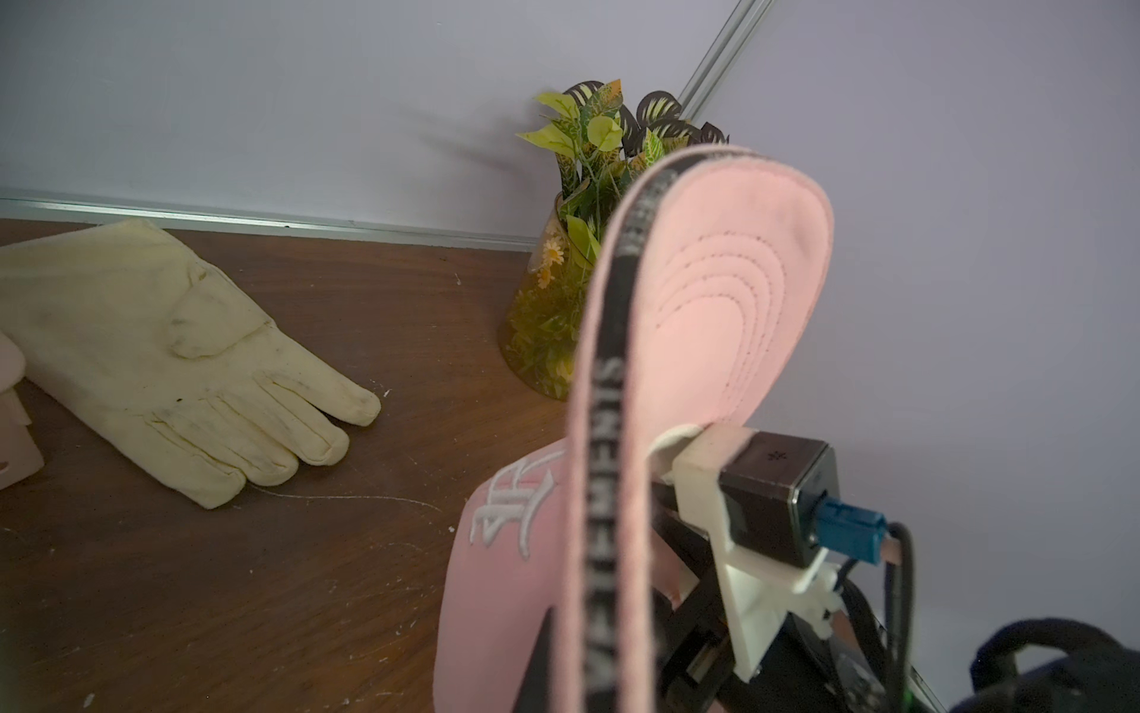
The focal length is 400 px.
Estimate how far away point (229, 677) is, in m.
0.222
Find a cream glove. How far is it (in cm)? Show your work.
Pixel: (152, 347)
Edges: (104, 437), (229, 280)
Apparent size = √((229 − 104)² + (437 − 280)²) = 201 px
Actual size ≈ 14.2 cm
Distance from the camera = focal length × actual size / apparent size = 400 × 14.2 / 201 = 28.3 cm
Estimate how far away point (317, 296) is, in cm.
38.8
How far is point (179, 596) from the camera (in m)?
0.229
